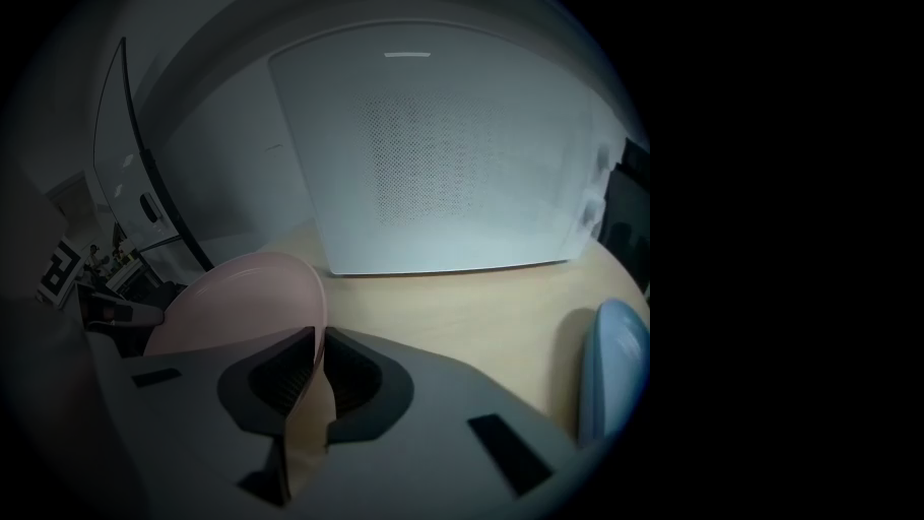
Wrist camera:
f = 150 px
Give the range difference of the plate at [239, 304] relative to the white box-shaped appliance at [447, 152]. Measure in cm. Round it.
~9 cm.
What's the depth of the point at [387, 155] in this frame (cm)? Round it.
~10 cm.
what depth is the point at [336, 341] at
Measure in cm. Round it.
~9 cm.
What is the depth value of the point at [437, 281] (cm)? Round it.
~16 cm.
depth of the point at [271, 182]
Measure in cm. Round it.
~56 cm.
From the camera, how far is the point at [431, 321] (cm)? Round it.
~13 cm.
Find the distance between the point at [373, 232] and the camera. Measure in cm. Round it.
~15 cm.
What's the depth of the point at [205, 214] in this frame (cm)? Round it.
~76 cm.
